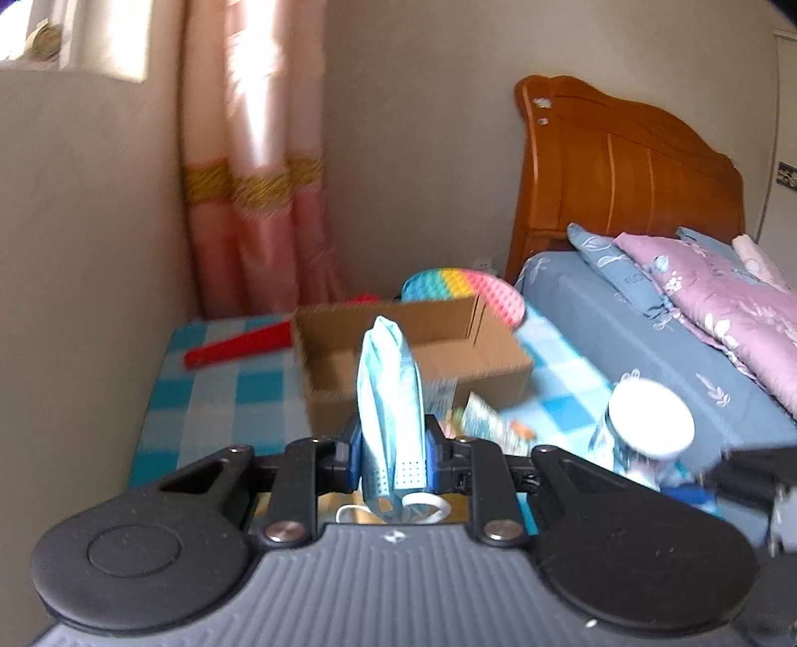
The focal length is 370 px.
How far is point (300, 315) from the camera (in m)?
0.40
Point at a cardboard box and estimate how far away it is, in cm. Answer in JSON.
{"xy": [458, 340], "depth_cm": 47.9}
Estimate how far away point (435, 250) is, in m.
1.28
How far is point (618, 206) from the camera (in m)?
1.14
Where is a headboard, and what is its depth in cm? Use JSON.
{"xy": [610, 164], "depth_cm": 107.8}
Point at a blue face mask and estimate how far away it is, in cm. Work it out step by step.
Position in the image: (388, 378)
Endpoints: (361, 421), (423, 417)
Apparent span = √((423 − 361)² + (421 − 417)²) = 62 px
Actual span ≈ 2.2 cm
Depth = focal length × actual span ÷ apparent span = 370 × 2.2 ÷ 62 = 13.1 cm
